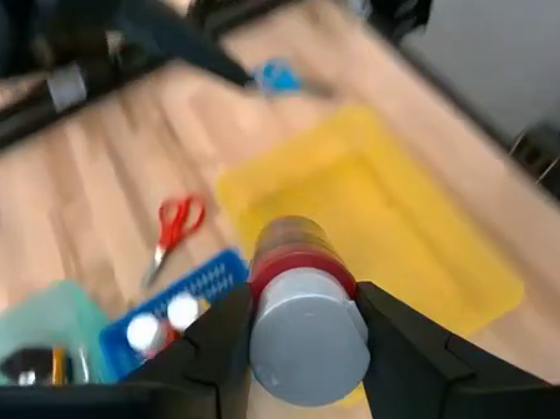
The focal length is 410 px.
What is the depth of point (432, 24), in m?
1.755
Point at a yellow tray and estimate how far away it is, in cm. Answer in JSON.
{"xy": [341, 178], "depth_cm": 47.8}
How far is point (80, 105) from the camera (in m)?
0.604
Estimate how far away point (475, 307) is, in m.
0.388
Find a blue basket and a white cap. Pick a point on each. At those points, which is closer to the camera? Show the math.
Blue basket: at (221, 273), depth ≈ 40.9 cm
White cap: at (185, 306), depth ≈ 33.0 cm
Depths: 33.0 < 40.9
Closer to the camera: white cap
